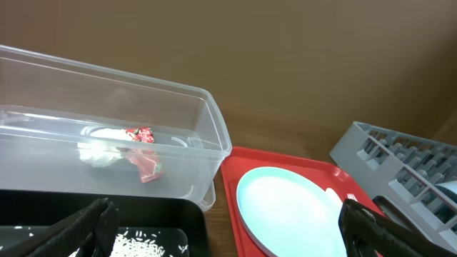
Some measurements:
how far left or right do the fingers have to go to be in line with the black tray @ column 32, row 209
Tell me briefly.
Estimate: 18.8 cm to the left.
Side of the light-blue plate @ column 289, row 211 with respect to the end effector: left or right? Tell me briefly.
Right, I think.
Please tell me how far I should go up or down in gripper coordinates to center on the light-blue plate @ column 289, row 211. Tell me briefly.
You'd move 20.2 cm down.
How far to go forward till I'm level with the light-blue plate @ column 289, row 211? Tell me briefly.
19.7 cm or so.
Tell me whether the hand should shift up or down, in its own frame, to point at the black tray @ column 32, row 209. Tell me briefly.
Move the gripper down.
